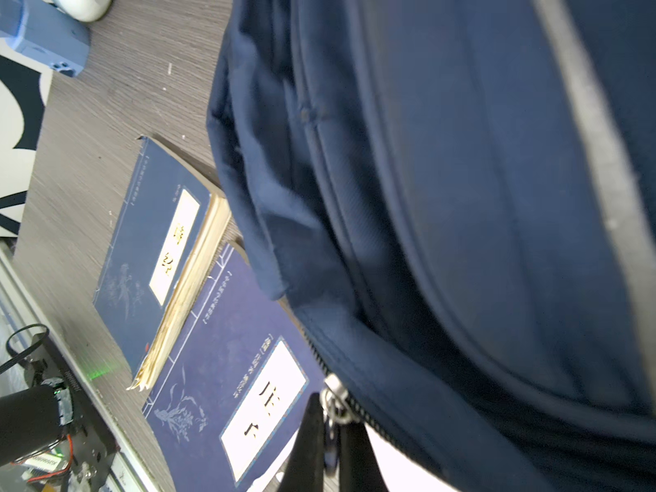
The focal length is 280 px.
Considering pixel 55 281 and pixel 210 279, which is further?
pixel 55 281

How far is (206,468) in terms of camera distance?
21.1cm

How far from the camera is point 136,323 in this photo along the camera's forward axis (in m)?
0.26

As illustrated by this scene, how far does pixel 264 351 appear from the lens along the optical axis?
19.0cm

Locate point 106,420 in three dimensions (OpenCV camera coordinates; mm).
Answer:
(-242, 179, 306)

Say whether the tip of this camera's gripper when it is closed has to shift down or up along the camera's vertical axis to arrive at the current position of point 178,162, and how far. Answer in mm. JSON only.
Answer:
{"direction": "up", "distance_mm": 119}

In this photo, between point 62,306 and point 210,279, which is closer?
point 210,279

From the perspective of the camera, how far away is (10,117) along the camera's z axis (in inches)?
16.38

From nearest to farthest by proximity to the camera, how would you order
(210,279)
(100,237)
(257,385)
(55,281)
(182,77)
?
(257,385), (210,279), (182,77), (100,237), (55,281)

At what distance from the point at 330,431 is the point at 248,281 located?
5.61 inches

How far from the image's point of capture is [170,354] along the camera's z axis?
24.8 cm

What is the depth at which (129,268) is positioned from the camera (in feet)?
0.91

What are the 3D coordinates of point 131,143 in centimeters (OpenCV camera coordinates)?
(-20.6, -10.1, 29.5)

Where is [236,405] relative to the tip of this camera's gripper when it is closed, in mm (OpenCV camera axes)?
(-67, 57, 105)

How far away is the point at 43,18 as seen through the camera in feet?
0.98

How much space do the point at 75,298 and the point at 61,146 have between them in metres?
0.19

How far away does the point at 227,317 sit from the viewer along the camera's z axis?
0.21 metres

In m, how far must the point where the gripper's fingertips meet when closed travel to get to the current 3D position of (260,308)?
0.12

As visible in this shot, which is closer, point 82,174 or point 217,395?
point 217,395

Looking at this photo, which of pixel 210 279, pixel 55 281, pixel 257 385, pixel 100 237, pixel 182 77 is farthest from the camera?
pixel 55 281

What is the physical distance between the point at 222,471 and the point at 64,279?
324 millimetres

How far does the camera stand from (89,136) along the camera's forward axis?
0.33 meters

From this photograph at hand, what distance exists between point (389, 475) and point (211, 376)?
0.479ft

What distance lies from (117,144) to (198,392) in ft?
0.86

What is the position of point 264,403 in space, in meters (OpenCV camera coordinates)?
(-0.042, 0.098, 0.183)

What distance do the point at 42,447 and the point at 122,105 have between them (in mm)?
357
